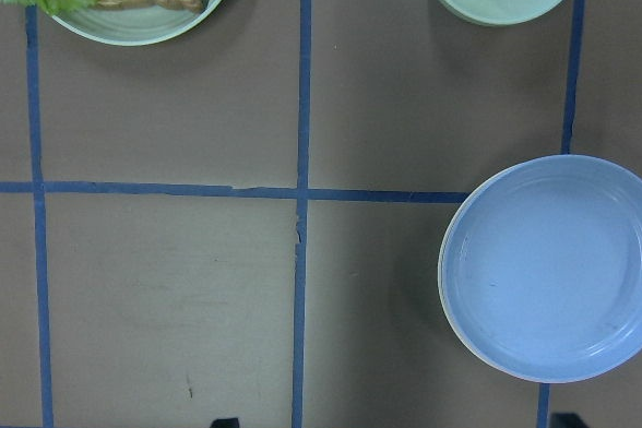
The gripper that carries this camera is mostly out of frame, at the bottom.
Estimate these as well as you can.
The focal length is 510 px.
TCP vertical move in camera frame for the blue plate seen at <559, 257>: up
jaw tips to the blue plate seen at <559, 257> forward along the approach axis: 32.1 cm
the blue plate seen at <559, 257> side relative to gripper (left/right): right
